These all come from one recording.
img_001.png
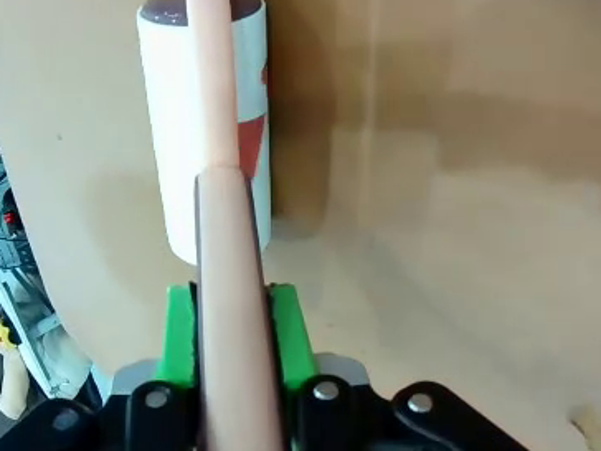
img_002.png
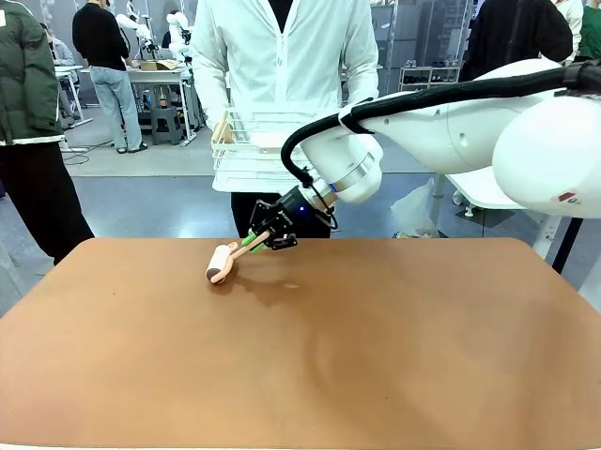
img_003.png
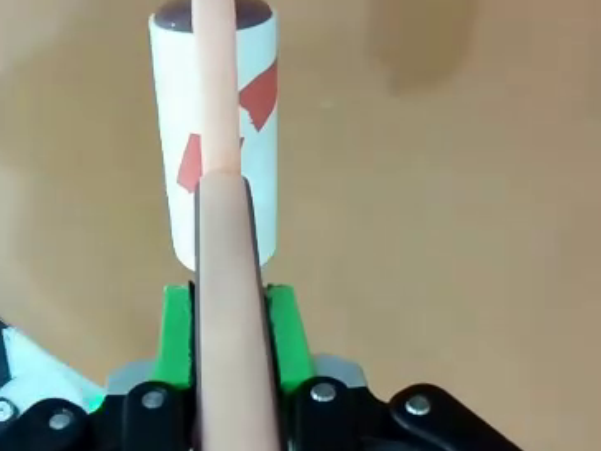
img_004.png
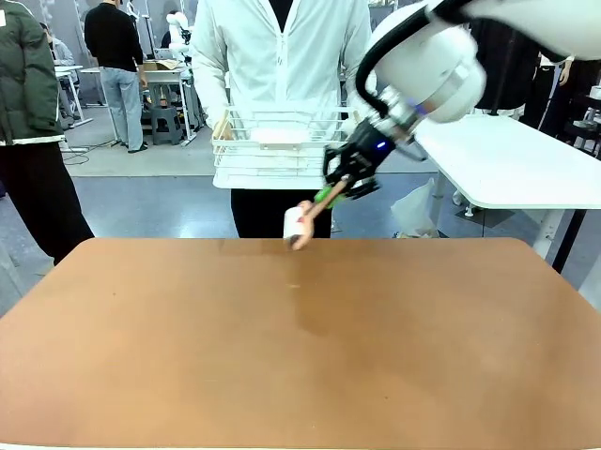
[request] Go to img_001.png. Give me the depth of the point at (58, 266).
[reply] 570 millimeters
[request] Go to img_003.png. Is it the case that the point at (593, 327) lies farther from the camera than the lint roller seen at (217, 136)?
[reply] yep
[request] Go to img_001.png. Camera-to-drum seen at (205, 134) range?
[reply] 167 millimeters
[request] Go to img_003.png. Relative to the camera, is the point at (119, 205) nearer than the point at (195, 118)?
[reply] nope
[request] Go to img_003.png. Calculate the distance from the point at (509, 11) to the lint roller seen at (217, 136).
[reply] 188 millimeters
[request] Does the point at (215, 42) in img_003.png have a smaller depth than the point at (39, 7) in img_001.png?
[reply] yep
